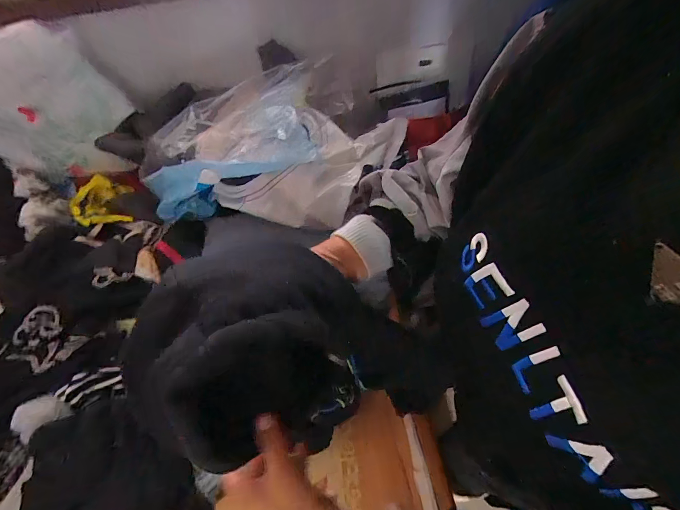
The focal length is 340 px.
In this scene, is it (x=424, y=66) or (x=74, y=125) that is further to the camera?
(x=424, y=66)

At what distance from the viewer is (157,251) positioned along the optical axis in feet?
3.09

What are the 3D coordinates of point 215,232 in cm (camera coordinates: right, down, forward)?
(-33.3, -6.2, 89.7)

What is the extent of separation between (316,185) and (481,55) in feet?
2.56

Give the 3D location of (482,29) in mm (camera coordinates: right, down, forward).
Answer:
(446, -706, 1052)

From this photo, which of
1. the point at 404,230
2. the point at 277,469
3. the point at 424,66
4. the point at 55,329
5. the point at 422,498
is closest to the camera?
the point at 277,469

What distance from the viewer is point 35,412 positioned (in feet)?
2.34

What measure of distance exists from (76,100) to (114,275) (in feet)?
1.80

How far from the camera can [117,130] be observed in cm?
106.7

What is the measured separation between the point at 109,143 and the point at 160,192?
12.46 inches

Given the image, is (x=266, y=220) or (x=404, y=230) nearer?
(x=404, y=230)

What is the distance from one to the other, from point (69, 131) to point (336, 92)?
0.86m

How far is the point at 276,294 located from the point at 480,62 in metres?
1.19

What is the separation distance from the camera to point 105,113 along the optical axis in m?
1.03

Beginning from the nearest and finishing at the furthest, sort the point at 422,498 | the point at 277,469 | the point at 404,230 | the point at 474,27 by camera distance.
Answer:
the point at 277,469 < the point at 404,230 < the point at 422,498 < the point at 474,27

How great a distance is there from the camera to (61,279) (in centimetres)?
97.2

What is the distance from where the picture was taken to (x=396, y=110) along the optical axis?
129.6 centimetres

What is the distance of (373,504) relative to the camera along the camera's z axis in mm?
710

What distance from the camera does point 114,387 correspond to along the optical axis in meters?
0.79

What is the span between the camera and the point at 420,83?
126.6cm

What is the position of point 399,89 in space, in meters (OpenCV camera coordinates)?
(0.227, -0.629, 1.275)

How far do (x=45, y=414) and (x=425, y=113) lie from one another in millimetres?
1463

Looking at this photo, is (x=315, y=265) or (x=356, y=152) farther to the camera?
(x=356, y=152)
